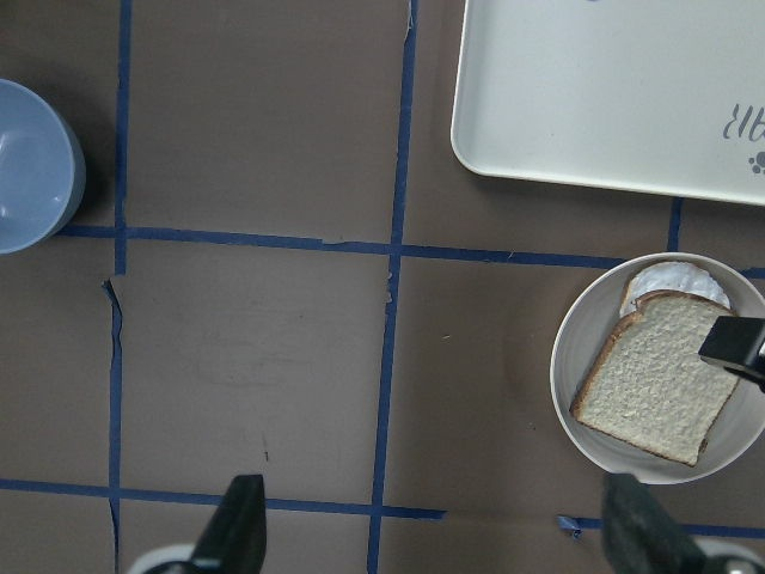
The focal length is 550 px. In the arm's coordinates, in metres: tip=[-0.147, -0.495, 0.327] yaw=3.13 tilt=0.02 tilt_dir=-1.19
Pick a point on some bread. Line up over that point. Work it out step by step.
Bread: at (649, 394)
Spot straight below the gripper: (402, 320)
Offset right in the picture ≈ 0.210 m
Offset up in the picture ≈ -0.063 m
Picture right, in the arm's axes = (cos(yaw), sin(yaw)) = (cos(3.13), sin(3.13)) = (-1.000, 0.012)
Picture up, in the arm's axes = (-sin(yaw), cos(yaw)) = (-0.012, -1.000)
Move = offset right × picture right + offset up × picture up = 0.210 × (-1.000, 0.012) + (-0.063) × (-0.012, -1.000) = (-0.209, 0.066) m
New position = tip + move = (-0.147, -0.495) + (-0.209, 0.066) = (-0.356, -0.429) m
Distance to move = √((-0.209)² + 0.066²) = 0.219 m
Already lined up (within 0.02 m)? 0.219 ≥ 0.02, so no
